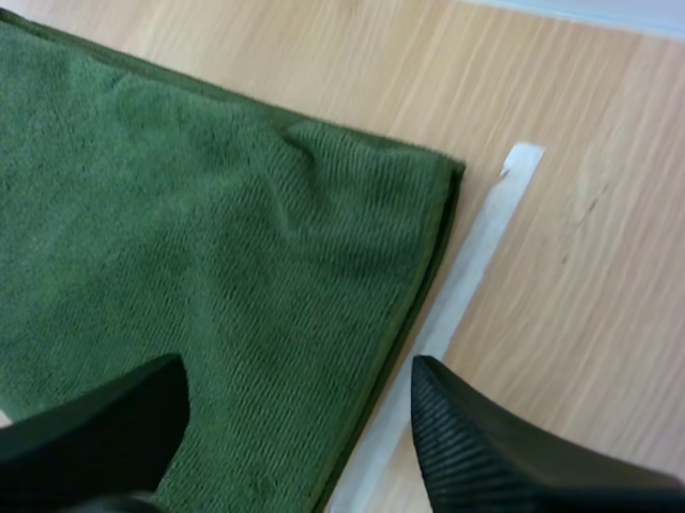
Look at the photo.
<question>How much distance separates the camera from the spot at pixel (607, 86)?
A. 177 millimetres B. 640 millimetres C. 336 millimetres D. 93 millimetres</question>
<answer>A</answer>
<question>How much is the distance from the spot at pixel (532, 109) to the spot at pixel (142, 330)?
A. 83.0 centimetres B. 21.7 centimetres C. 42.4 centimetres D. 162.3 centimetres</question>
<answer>B</answer>
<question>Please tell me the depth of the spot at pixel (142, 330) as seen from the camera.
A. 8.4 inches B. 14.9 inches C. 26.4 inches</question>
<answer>A</answer>
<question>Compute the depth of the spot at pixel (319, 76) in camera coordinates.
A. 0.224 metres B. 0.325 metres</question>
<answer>A</answer>
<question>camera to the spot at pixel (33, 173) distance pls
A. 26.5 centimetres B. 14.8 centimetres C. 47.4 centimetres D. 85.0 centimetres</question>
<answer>A</answer>
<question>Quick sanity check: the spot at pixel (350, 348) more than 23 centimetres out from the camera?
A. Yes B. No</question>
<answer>B</answer>
